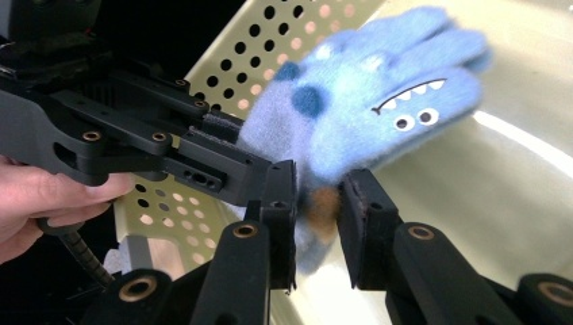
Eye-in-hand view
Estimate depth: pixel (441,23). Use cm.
9.5 cm.
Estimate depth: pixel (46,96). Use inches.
4.3 in.
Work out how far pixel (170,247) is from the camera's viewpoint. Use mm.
192 mm.
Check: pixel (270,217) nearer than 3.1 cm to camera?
No.
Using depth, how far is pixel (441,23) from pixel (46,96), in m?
0.143 m.
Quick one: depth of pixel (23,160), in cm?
11.6 cm.
